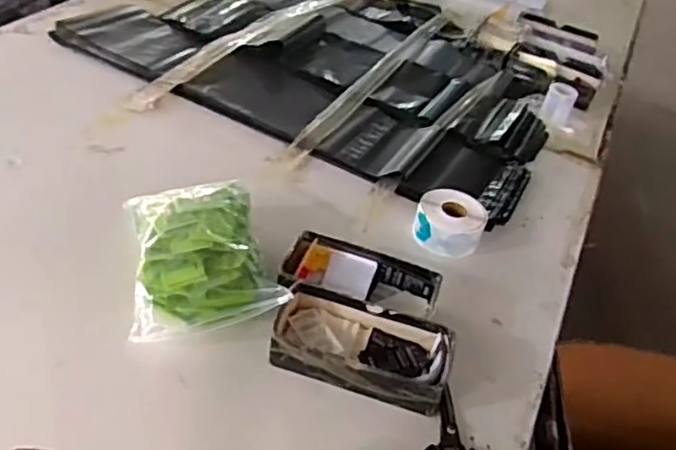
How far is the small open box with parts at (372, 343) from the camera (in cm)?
81.3
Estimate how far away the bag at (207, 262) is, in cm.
85.7
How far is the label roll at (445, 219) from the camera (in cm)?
100.5
